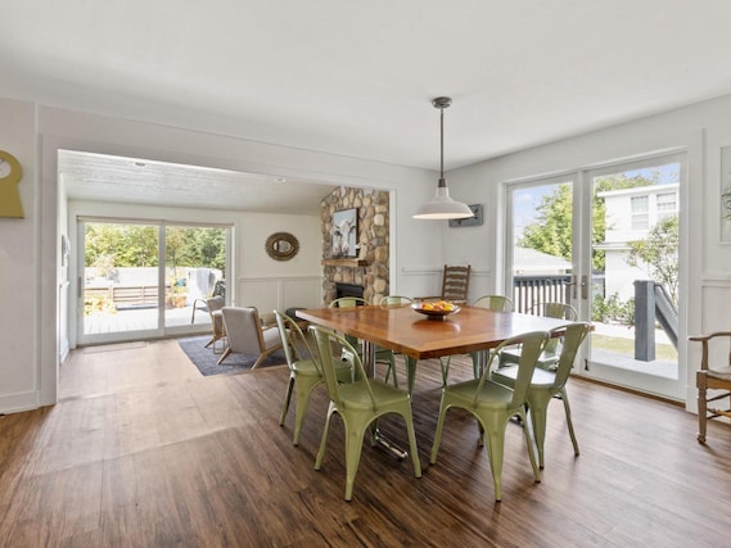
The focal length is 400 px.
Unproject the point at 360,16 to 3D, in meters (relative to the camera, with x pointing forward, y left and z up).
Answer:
(1.98, 0.02, 1.28)

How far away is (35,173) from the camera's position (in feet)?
10.1

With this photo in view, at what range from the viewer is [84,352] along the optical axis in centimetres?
528

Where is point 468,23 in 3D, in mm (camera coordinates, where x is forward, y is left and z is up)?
(2025, -526, 1282)

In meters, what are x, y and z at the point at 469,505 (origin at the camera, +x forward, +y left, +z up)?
(1.88, -0.50, -1.10)

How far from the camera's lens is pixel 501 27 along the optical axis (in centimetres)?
205

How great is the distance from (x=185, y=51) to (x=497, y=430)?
2698mm

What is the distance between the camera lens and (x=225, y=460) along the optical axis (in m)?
2.32

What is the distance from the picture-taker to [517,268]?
4.59 metres

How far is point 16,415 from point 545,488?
365 cm

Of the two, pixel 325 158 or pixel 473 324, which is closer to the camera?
pixel 473 324

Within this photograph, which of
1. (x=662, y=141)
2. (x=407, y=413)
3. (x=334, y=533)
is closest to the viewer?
(x=334, y=533)

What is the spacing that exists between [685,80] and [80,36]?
3705mm

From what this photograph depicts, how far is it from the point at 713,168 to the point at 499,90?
5.71 ft

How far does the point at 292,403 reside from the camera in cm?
322

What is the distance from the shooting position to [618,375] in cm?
361

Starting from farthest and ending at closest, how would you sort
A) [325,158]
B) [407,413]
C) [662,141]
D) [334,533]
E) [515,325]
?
[325,158]
[662,141]
[515,325]
[407,413]
[334,533]

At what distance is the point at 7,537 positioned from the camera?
1.69 meters

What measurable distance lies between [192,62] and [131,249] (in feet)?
14.8

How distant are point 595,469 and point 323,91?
2.94 metres

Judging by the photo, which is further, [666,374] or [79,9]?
[666,374]

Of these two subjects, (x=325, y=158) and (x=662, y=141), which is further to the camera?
(x=325, y=158)

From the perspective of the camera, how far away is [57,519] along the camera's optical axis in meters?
1.81
